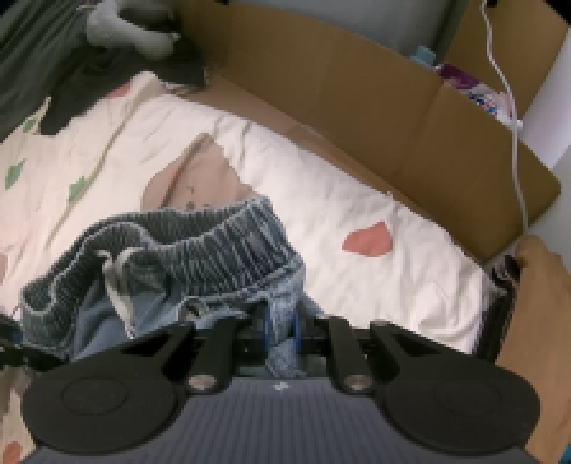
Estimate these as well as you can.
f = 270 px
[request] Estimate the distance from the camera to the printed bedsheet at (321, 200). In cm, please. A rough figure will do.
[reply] It's roughly 37 centimeters from the lens.
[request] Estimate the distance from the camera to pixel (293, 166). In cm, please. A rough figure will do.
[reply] Approximately 40 centimeters.
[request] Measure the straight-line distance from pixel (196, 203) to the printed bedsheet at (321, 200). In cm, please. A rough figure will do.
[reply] The distance is about 17 centimeters.
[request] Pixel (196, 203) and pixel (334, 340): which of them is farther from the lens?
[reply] Pixel (196, 203) sits farther back.
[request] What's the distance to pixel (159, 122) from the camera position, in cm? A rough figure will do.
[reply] 40 centimeters from the camera.
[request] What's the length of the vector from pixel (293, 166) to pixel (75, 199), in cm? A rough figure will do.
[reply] About 34 centimeters, straight-line.
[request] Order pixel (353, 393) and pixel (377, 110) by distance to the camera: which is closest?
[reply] It's pixel (353, 393).
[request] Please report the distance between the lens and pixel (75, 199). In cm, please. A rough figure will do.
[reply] Maybe 29 centimeters.
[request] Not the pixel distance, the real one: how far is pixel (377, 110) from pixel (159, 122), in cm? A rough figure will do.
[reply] I get 38 centimeters.
